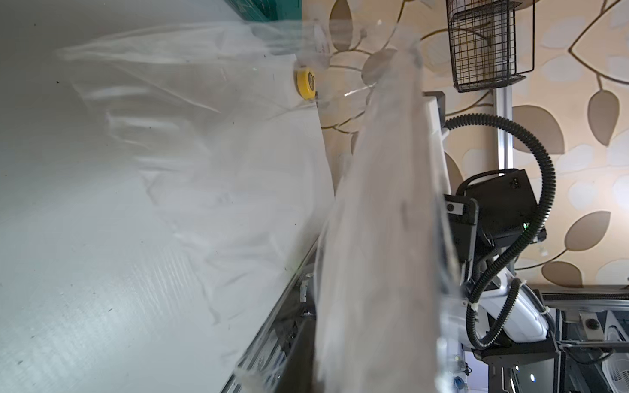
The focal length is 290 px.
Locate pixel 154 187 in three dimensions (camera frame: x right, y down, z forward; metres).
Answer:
(-0.151, -0.010, 0.293)

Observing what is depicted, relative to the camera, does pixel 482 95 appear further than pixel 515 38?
Yes

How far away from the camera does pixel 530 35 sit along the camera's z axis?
0.51 metres

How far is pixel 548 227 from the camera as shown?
25.34 inches

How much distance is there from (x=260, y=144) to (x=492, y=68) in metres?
0.47

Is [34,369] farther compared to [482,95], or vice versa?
[482,95]

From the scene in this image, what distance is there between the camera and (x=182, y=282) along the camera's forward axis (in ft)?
1.05

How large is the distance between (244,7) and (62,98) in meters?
0.25

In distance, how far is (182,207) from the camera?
320 mm

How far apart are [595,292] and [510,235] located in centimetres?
65.4

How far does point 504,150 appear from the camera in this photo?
58.7cm

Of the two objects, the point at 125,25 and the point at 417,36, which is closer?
the point at 125,25

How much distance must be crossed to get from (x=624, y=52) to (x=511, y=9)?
0.773 ft

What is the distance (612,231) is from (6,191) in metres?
0.96

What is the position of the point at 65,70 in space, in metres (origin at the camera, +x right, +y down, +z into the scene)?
(-0.185, -0.089, 0.229)

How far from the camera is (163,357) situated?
29.7 cm

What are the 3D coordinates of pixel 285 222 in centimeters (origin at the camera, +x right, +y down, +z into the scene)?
(-4.8, 4.0, 51.3)

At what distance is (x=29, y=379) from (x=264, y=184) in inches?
11.77

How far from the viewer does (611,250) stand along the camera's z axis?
0.61 meters

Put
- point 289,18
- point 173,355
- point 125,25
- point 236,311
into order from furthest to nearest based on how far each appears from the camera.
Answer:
point 289,18
point 236,311
point 173,355
point 125,25

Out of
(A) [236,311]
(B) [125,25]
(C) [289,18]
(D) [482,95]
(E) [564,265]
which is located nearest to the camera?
(B) [125,25]

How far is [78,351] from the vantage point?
0.24 meters

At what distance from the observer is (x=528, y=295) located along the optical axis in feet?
1.35
